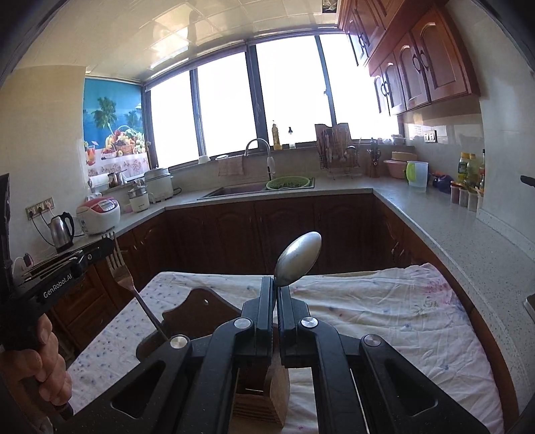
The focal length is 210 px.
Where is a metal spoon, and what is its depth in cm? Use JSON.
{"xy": [296, 261], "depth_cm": 11.3}
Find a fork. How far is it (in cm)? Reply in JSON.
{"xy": [117, 267], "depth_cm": 17.4}
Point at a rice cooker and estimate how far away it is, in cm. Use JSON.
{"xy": [97, 214], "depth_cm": 87.1}
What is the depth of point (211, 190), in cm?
170.3
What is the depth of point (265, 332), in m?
0.077
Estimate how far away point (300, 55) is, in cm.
139.1
